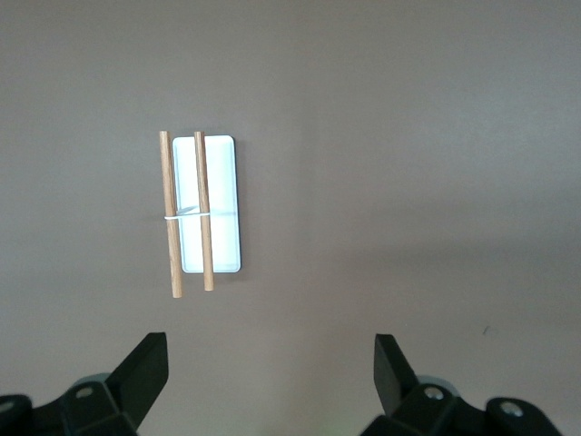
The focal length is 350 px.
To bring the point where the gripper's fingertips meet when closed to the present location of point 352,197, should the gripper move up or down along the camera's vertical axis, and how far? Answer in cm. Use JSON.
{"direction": "up", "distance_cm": 10.5}

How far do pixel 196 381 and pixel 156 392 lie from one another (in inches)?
23.76

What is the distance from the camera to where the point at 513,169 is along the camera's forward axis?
598 millimetres

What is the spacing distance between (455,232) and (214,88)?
19.21 inches

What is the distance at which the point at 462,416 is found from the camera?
100 mm

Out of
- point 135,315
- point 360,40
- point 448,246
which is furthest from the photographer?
point 135,315

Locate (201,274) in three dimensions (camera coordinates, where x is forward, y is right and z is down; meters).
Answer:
(0.648, -0.170, 0.097)

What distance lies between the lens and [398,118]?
1.951 ft

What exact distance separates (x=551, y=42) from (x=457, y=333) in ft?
1.696

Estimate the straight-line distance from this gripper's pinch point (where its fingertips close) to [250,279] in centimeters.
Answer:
48.7

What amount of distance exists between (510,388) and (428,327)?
19.9 cm

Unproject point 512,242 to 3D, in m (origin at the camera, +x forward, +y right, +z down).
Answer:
(0.616, 0.386, 0.036)

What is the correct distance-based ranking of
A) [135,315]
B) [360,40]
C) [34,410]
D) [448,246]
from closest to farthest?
[34,410], [360,40], [448,246], [135,315]

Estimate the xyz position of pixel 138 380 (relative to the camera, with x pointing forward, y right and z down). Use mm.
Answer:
(125, -55, 57)

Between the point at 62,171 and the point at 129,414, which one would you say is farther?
the point at 62,171

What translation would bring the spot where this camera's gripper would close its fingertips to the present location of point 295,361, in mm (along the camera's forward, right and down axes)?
(499, 14, 201)

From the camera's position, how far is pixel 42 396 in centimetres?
69.4

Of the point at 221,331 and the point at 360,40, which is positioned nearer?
the point at 360,40

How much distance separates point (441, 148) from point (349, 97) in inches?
7.05

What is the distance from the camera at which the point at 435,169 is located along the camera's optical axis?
1.982 feet

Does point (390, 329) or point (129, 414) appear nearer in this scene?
point (129, 414)

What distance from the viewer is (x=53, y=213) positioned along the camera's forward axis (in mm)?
642

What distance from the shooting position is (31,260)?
0.656m

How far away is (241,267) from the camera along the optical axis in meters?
0.642

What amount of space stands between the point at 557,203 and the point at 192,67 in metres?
0.672

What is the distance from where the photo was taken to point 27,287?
663 millimetres

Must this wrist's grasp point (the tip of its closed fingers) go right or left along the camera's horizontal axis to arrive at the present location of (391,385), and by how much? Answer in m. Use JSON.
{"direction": "right", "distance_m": 0.045}
